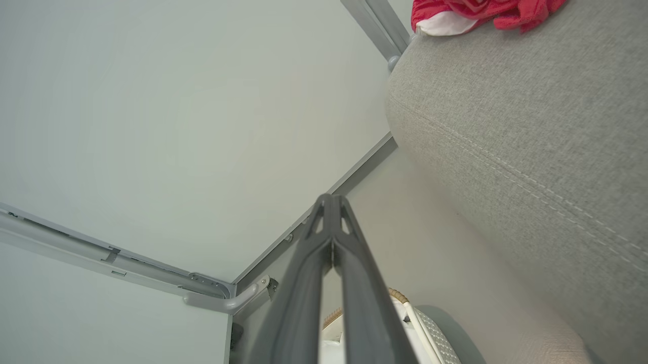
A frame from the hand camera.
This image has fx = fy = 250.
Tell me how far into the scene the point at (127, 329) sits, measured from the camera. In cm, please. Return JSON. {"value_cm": 64.5}
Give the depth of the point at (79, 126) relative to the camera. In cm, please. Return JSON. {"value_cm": 57.2}
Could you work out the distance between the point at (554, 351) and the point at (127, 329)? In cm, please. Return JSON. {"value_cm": 93.3}
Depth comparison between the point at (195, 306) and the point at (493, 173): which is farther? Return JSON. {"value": "point at (195, 306)"}
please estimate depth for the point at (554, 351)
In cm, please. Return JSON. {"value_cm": 34.3}
